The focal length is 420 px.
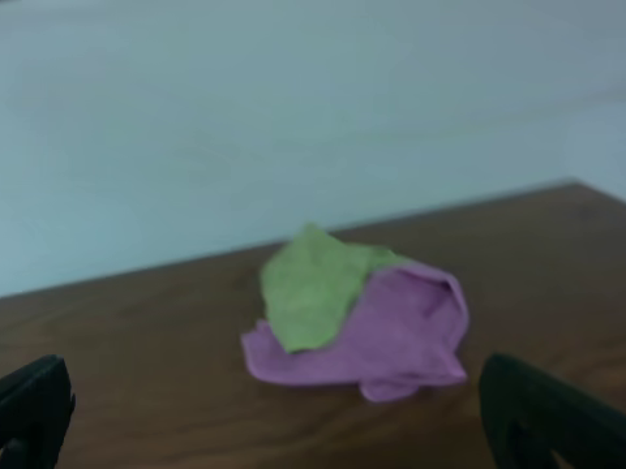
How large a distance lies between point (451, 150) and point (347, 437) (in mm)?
444

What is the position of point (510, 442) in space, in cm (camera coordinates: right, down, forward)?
(3.8, 4.1, 8.7)

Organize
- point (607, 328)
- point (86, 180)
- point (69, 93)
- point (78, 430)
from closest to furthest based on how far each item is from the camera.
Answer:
point (78, 430), point (607, 328), point (69, 93), point (86, 180)

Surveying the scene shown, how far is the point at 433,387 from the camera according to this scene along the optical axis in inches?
14.76

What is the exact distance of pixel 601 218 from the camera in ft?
1.882

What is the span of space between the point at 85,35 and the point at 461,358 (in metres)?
0.550

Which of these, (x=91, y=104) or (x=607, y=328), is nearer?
(x=607, y=328)

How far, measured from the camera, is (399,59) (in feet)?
1.860

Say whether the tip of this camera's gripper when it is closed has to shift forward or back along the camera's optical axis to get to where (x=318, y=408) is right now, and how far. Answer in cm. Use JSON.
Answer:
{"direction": "forward", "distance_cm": 27.1}

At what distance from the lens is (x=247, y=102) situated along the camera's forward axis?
55.4cm

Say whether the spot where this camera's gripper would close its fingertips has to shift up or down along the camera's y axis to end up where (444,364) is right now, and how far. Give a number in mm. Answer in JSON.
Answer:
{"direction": "down", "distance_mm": 71}

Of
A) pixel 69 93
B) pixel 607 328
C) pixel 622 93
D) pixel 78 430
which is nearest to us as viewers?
pixel 78 430

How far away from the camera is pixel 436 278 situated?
17.03 inches

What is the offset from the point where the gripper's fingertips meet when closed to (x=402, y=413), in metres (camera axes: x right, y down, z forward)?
(0.082, 0.112, 0.260)

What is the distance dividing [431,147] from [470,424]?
39.8 centimetres

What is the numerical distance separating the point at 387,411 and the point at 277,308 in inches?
6.17

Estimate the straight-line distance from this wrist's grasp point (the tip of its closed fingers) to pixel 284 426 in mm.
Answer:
288

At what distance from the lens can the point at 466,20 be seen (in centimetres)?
56.2

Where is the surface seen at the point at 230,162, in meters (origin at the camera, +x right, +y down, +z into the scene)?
(-0.117, -0.101, 0.583)

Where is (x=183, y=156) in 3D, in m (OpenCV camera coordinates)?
(-0.179, -0.107, 0.567)

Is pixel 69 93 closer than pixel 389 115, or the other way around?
pixel 69 93

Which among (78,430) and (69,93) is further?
(69,93)

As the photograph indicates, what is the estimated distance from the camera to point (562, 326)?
420mm

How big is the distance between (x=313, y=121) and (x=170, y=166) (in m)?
0.207

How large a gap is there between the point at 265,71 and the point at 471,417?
446mm

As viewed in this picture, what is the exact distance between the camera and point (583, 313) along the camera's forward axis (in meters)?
0.433

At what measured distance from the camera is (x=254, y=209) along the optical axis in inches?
24.33
